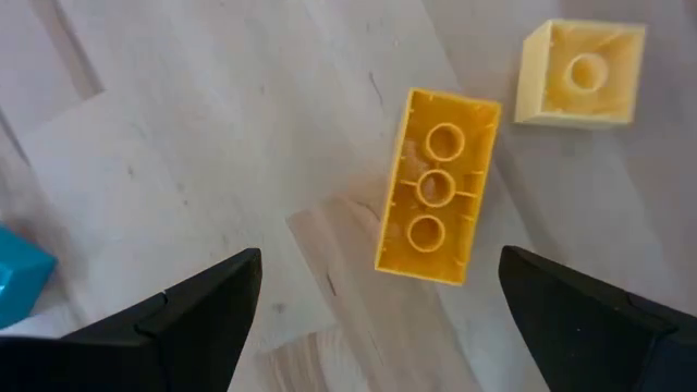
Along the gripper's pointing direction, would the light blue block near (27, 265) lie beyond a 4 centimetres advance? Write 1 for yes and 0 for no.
0
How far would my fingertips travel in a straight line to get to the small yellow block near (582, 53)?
9.7 centimetres
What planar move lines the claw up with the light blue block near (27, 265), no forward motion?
left 13.8 centimetres; down 1.6 centimetres
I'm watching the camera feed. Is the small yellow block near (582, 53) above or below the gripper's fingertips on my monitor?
above
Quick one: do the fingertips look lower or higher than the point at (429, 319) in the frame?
higher
